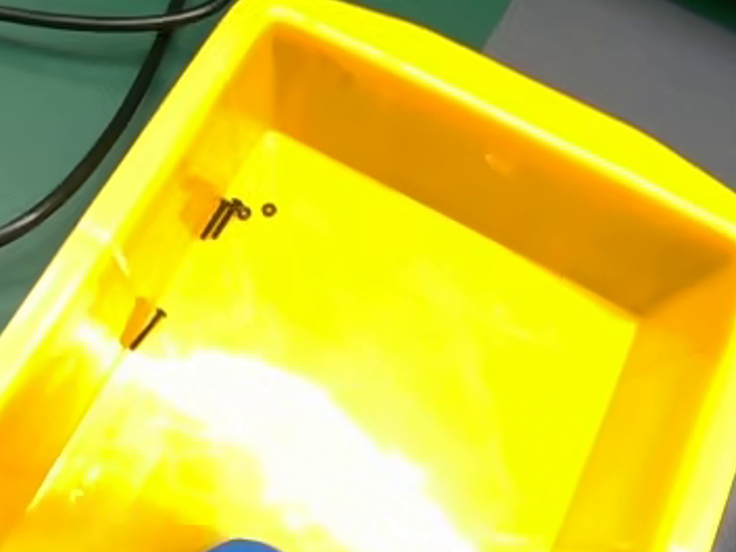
At which pixel can you see the yellow bin, and how far away, in cm? (317, 38), 17.7 cm
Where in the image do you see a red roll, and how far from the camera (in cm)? can't see any red roll
Is the surface at (297, 538) nearer than 10 cm to the camera or not? Write 1 for yes and 0 for no. 0
